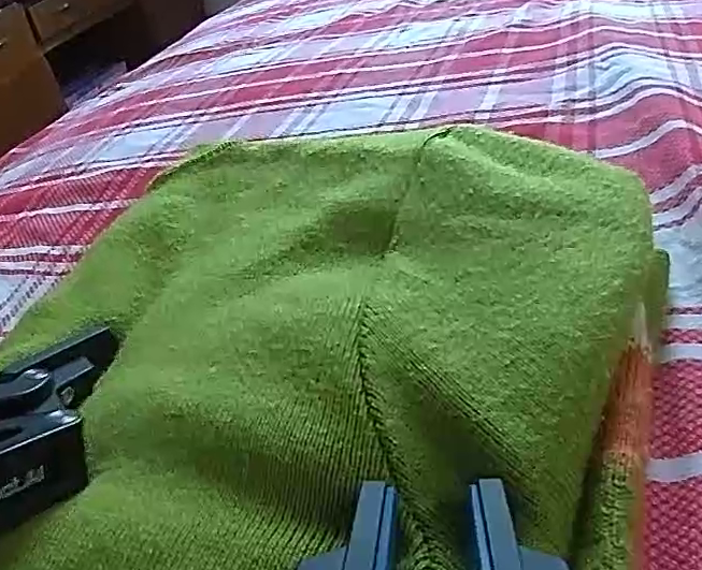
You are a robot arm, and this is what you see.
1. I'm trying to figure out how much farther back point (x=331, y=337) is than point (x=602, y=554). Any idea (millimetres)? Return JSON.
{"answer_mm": 39}
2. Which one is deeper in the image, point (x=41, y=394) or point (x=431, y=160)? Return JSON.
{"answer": "point (x=431, y=160)"}
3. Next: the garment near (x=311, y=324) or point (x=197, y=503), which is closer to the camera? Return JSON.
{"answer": "point (x=197, y=503)"}
